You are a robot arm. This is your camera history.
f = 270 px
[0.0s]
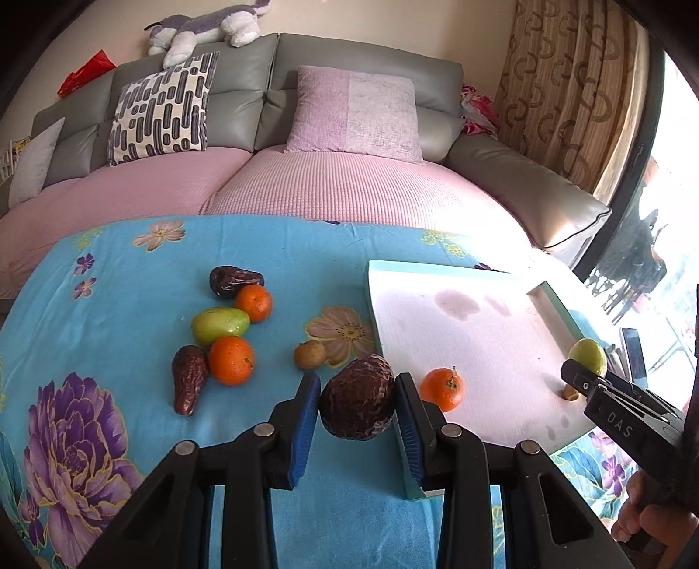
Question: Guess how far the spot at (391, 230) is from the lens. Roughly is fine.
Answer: 40 centimetres.

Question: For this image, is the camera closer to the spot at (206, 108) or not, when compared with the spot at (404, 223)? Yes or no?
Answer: No.

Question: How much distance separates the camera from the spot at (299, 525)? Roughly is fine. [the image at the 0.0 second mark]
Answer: 13 centimetres.

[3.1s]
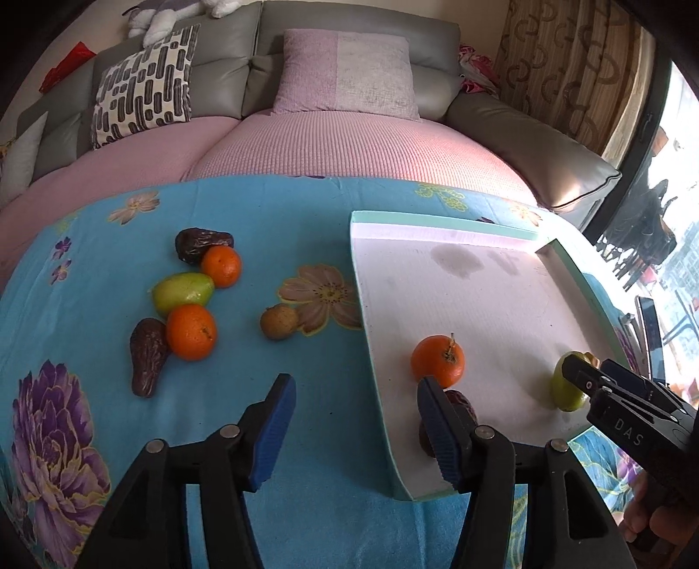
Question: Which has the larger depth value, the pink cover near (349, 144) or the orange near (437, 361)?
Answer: The pink cover.

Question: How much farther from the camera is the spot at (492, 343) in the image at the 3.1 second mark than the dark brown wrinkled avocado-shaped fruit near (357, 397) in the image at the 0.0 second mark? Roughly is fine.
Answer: 10 centimetres.

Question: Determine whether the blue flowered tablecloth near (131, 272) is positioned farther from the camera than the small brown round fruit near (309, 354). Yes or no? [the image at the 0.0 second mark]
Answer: Yes.

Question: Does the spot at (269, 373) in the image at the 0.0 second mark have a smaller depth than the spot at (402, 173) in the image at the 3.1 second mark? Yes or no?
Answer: Yes.

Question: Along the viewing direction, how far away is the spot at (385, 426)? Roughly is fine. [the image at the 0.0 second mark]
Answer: 11 centimetres.

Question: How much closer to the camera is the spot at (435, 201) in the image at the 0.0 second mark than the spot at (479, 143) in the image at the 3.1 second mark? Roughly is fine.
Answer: 11 centimetres.

